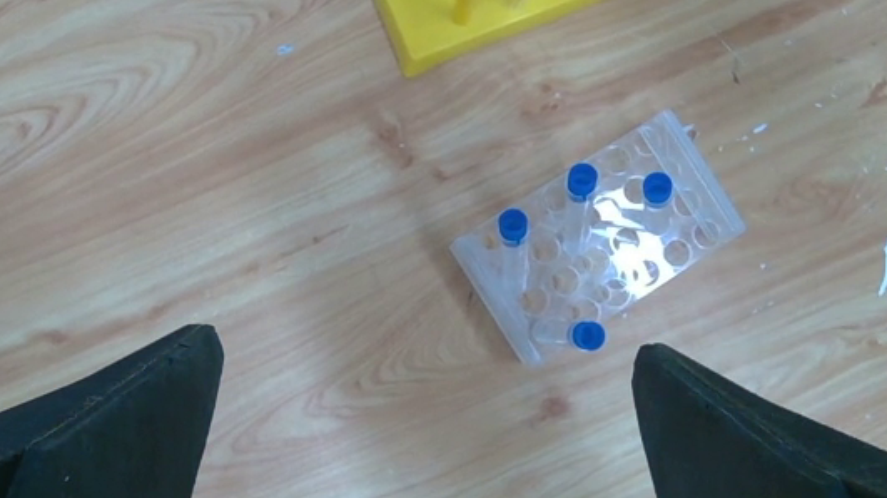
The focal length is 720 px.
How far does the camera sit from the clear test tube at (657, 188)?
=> 12.9 inches
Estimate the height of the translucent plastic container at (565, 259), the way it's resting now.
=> 3.2 inches
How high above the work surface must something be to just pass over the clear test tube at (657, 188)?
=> 3.1 inches
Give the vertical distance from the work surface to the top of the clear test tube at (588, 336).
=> 3.3 inches
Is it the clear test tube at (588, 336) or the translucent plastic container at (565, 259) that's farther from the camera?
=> the translucent plastic container
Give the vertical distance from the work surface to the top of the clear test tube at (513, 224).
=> 3.2 inches
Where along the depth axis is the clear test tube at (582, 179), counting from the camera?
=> 12.6 inches
